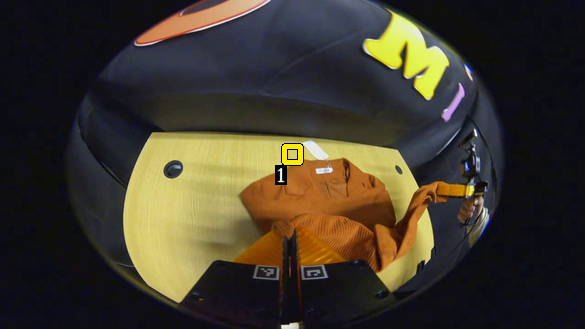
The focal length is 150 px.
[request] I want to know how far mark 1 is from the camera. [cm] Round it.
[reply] 35 centimetres
